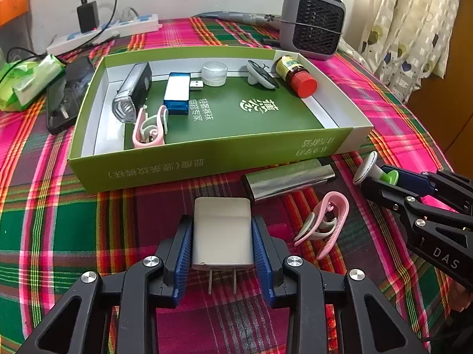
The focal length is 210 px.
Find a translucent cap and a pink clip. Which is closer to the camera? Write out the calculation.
Translucent cap: at (215, 73), depth ≈ 20.0 cm
Pink clip: at (324, 225), depth ≈ 12.1 cm
Comparison: 12.1 < 20.0
Closer to the camera: pink clip
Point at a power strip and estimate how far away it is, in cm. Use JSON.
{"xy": [108, 32], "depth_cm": 31.5}
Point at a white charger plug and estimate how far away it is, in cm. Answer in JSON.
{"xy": [223, 232], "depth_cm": 10.9}
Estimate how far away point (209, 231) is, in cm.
10.8
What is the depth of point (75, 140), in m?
0.106
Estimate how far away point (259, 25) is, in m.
0.407
